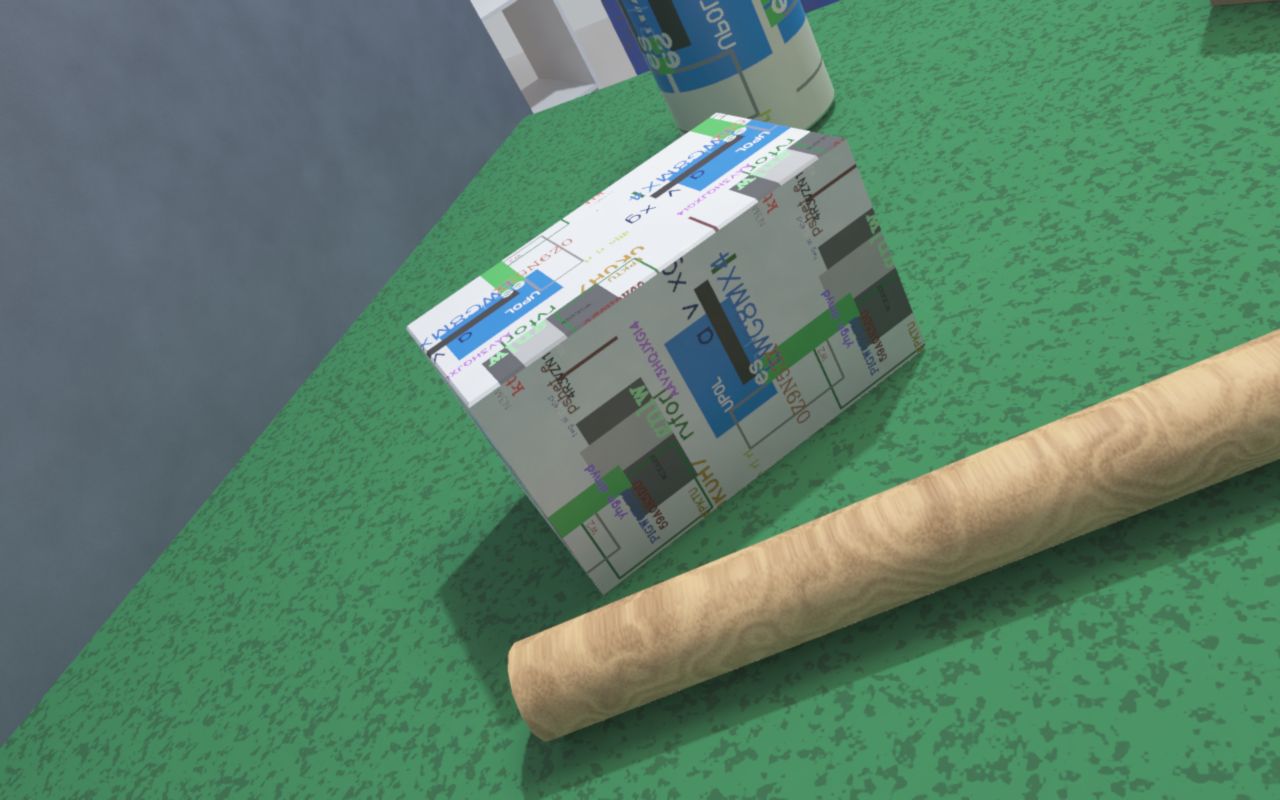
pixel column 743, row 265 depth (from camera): 10.4in
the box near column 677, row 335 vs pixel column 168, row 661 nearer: the box near column 677, row 335
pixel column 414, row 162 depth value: 23.9in
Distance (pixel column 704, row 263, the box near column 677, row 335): 0.8in
